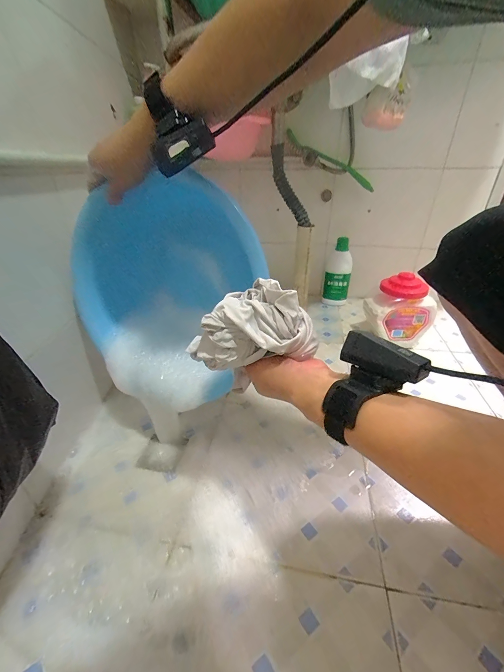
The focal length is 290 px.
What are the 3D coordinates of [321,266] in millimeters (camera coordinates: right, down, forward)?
(276, -274, 1127)

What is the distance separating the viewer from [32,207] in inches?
18.10

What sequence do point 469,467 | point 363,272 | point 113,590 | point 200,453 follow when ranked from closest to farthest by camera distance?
1. point 469,467
2. point 113,590
3. point 200,453
4. point 363,272

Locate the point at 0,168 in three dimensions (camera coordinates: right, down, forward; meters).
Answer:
(-0.335, -0.224, 0.381)

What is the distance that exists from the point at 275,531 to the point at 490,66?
1.237 metres

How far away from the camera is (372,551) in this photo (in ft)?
1.368

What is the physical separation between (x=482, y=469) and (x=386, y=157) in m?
1.024

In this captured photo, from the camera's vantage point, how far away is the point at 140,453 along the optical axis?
1.837ft

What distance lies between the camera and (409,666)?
31.7 centimetres

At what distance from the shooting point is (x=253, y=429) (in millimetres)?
611

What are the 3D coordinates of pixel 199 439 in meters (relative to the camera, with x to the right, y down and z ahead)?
(-0.109, 0.213, 0.590)

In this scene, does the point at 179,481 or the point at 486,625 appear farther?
the point at 179,481

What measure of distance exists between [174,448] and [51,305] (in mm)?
353

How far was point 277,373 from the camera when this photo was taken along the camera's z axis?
30.8 centimetres

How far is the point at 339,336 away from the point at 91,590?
0.811 metres

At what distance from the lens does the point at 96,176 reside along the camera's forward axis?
406mm

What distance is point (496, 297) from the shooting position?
0.351m

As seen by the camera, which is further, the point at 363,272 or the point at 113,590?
the point at 363,272

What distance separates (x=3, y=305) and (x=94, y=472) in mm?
323

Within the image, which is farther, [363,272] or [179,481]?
[363,272]

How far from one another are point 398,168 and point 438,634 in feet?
3.603

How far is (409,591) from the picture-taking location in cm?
37.5

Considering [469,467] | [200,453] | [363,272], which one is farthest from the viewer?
[363,272]
